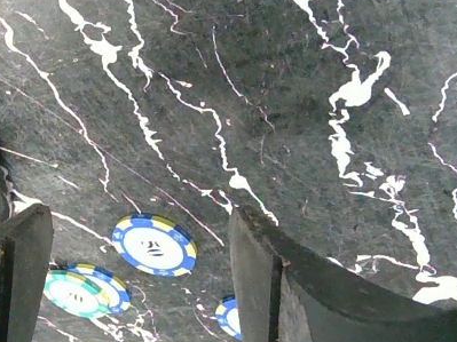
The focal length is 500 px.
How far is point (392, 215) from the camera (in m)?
0.177
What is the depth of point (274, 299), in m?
0.090
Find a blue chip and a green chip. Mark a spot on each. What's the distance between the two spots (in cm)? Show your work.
Blue chip: at (154, 243), depth: about 22.3 cm
Green chip: at (72, 293), depth: about 26.9 cm
Gap across the image: about 5.7 cm
Depth gap = 26.9 - 22.3 = 4.6 cm
Total distance = sqrt(gap across the image^2 + depth gap^2) = sqrt(5.7^2 + 4.6^2) = 7.3 cm
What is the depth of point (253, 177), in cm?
18.4
